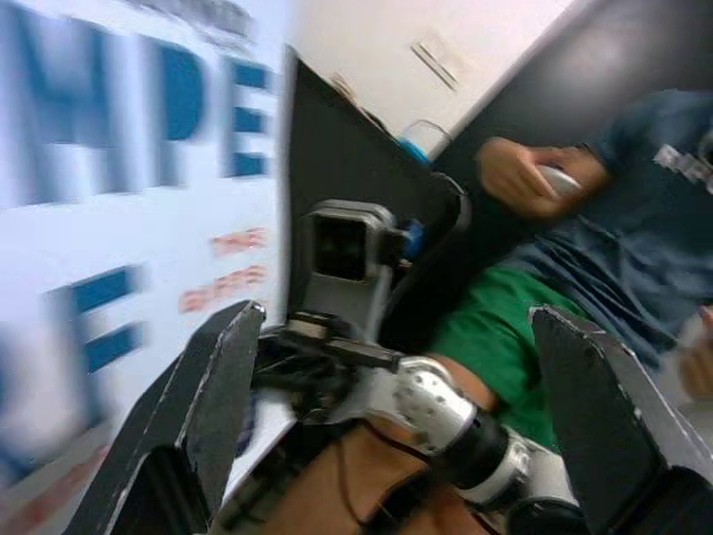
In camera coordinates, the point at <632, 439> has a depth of 7.3 centimetres.
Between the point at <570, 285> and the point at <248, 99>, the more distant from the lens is the point at <570, 285>.
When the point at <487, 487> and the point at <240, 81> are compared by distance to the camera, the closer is the point at <240, 81>.
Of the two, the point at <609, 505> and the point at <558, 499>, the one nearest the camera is the point at <609, 505>.
